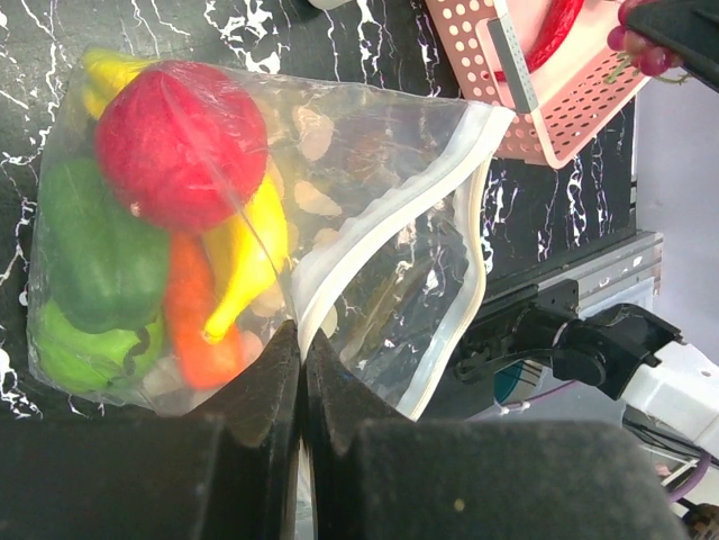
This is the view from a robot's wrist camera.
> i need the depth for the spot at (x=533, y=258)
~59.2 cm
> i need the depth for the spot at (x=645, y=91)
~68.1 cm
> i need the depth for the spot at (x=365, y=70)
~41.3 cm
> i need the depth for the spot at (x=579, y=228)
~63.1 cm
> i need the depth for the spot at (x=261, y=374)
~9.8 cm
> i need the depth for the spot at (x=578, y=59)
~55.3 cm
